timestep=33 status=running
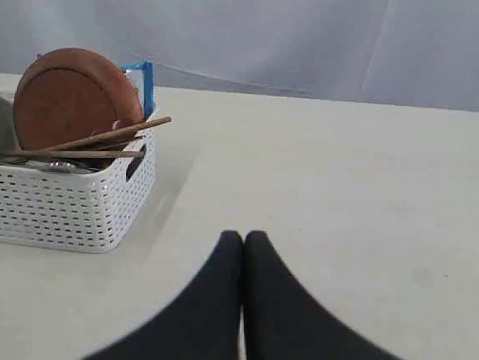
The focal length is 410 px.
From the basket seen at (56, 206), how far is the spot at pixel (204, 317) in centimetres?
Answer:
approx. 32.1 centimeters
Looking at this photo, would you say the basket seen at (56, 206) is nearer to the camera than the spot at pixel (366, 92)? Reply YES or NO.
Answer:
YES
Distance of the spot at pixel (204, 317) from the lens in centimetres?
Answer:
approx. 7.3 centimeters
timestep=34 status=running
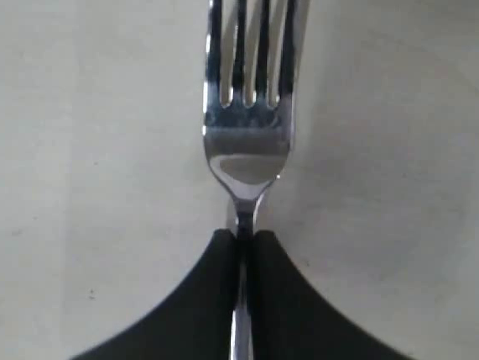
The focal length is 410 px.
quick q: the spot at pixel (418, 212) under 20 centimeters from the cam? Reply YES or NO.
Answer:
YES
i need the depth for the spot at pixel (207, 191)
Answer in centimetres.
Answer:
approx. 13.1 centimeters
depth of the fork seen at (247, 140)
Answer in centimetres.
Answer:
approx. 11.5 centimeters
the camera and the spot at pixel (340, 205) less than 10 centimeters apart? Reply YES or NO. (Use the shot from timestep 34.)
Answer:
NO
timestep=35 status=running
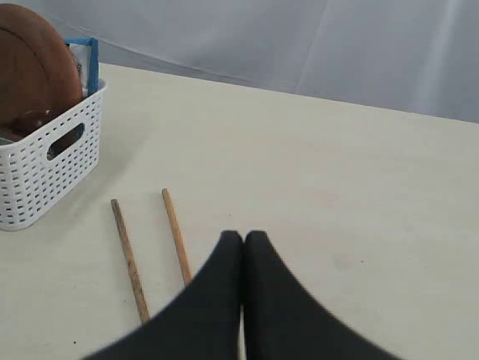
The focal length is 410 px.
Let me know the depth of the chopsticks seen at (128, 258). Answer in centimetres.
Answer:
approx. 35.4 centimeters
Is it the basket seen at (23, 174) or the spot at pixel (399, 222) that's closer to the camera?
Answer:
the basket seen at (23, 174)
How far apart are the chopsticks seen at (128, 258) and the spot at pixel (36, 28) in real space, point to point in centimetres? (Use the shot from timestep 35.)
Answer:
approx. 21.4 centimeters
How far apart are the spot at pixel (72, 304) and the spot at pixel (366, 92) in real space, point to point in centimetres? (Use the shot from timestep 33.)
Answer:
approx. 87.1 centimeters
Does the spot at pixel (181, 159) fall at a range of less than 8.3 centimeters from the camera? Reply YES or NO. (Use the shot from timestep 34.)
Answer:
NO
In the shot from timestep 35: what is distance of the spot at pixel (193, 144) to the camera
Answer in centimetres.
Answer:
approx. 51.6 centimeters
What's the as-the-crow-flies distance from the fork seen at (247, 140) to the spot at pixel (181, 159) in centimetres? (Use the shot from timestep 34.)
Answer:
approx. 2.5 centimeters
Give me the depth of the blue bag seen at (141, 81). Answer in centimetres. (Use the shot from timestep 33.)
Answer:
approx. 39.9 centimeters
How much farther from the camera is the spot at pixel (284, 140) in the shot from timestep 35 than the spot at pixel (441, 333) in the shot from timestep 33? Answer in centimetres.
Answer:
23.5 centimeters
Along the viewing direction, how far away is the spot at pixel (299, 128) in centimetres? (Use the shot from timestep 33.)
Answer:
approx. 59.6 centimeters
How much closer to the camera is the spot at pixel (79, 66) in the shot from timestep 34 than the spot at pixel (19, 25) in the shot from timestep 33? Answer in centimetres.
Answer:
95.1 centimeters
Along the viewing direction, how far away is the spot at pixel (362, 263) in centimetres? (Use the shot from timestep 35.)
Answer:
approx. 39.8 centimeters
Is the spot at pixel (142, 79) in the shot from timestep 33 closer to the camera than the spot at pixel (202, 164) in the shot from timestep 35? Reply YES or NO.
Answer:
YES
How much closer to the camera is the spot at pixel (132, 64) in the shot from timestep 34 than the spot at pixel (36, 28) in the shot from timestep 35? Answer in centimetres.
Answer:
22.9 centimeters
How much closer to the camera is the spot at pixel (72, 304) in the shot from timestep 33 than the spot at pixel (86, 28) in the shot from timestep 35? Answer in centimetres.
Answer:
67.1 centimeters
